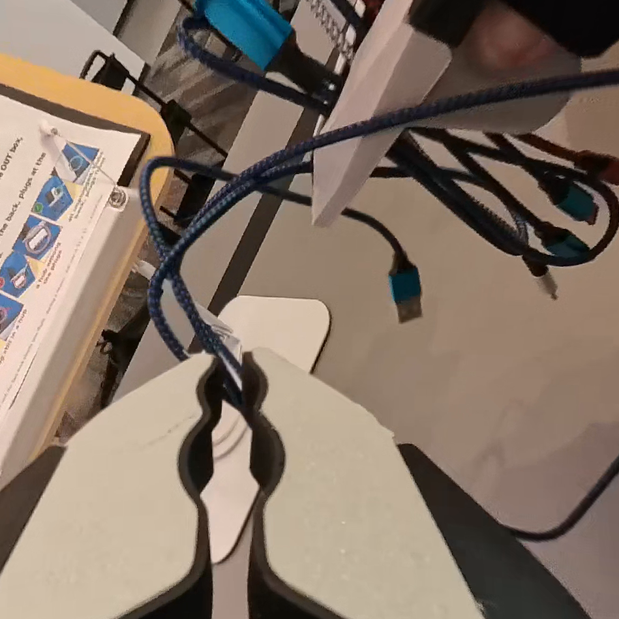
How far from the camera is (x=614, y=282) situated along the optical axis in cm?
28.3

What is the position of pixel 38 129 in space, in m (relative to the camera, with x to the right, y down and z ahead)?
(-0.191, -0.122, 0.368)

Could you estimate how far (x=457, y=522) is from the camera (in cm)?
7.9

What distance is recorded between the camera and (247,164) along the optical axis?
2.177ft

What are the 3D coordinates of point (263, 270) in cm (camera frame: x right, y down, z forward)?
(-5.0, -3.4, 52.5)

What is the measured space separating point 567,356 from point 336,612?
24.8 centimetres

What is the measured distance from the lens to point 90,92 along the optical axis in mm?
377

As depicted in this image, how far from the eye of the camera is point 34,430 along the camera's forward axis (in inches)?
11.87

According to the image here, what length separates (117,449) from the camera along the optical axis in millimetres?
86

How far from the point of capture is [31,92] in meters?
0.379

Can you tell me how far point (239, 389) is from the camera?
0.129 metres

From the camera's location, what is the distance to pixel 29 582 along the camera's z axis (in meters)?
0.060

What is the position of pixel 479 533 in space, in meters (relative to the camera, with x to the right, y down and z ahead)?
(0.024, 0.033, 0.077)
